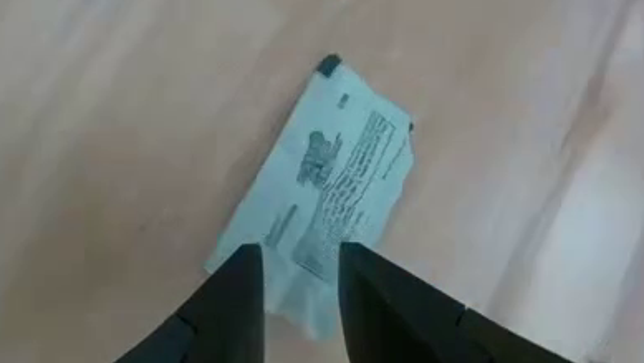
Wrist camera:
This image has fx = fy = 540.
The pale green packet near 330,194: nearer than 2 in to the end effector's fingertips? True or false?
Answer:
true
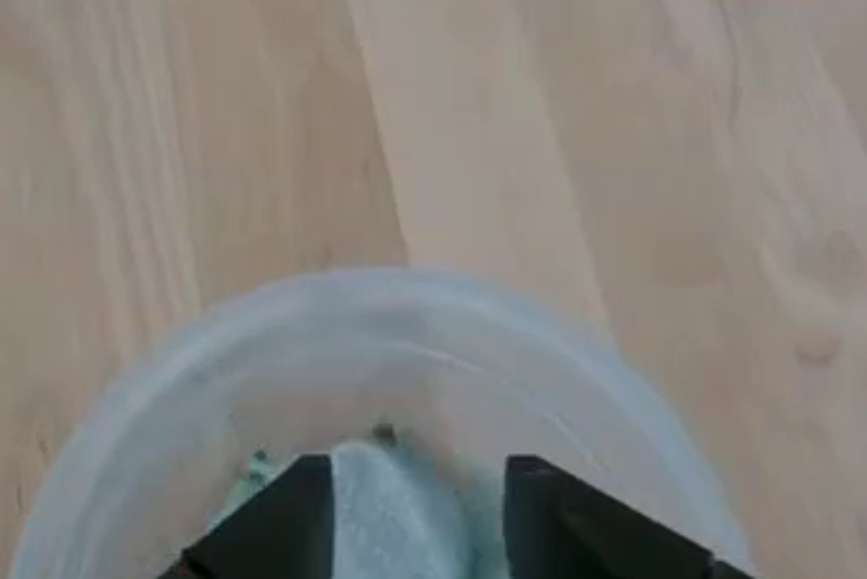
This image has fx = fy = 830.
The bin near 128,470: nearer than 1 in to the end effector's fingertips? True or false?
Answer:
false
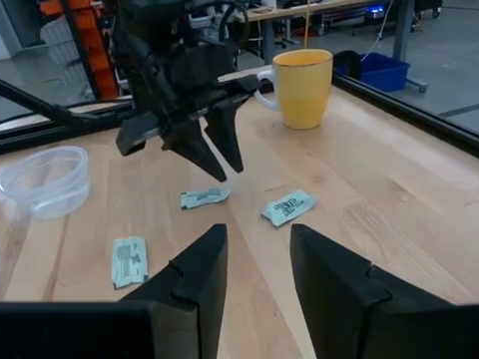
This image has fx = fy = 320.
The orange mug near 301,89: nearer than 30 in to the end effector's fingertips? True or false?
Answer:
true
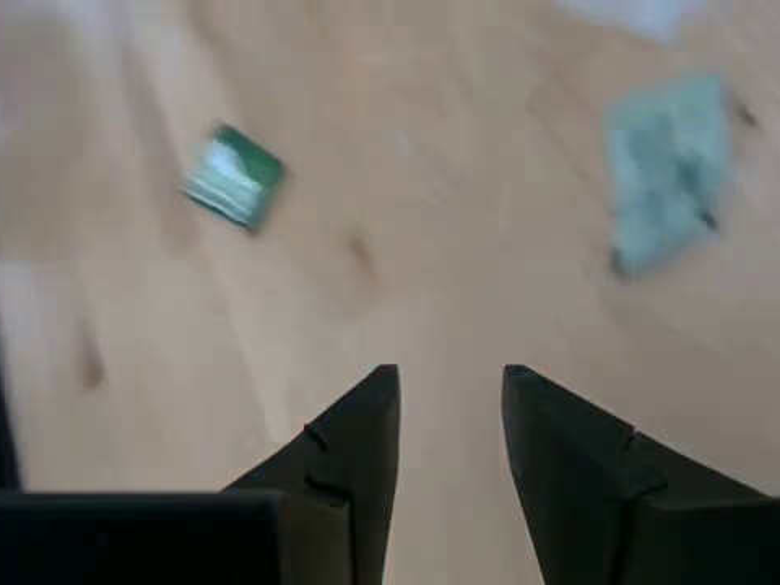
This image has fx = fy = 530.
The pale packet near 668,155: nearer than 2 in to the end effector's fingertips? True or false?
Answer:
false
